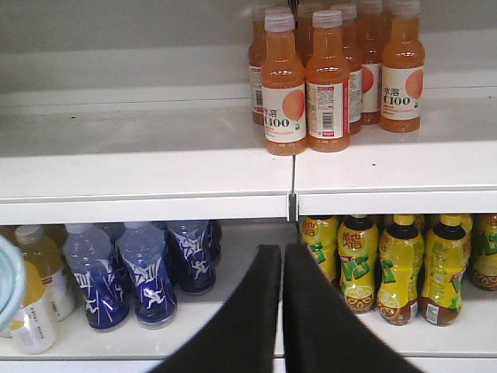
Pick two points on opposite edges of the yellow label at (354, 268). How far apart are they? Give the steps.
Physical size ~ 5.1 cm
Edge pixels: (341, 268), (373, 268)
Size in the image = 373 - 341 = 32 px
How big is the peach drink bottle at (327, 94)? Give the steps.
Physical size ~ 19.7 cm
Edge pixels: (327, 10), (327, 151)
Size in the image = 151 - 10 = 141 px
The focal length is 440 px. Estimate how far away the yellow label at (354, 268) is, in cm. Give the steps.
Distance = focal length * physical size / size in the image = 440 * 5.1 / 32 = 70.1 cm
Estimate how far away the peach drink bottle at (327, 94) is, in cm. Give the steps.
Distance = focal length * physical size / size in the image = 440 * 19.7 / 141 = 61.5 cm
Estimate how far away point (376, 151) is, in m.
0.645
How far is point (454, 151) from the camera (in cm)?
63.2
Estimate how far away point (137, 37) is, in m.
0.820
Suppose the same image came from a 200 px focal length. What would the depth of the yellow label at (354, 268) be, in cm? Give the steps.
Distance = focal length * physical size / size in the image = 200 * 5.1 / 32 = 31.9 cm
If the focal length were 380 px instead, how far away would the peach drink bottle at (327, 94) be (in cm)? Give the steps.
Distance = focal length * physical size / size in the image = 380 * 19.7 / 141 = 53.1 cm
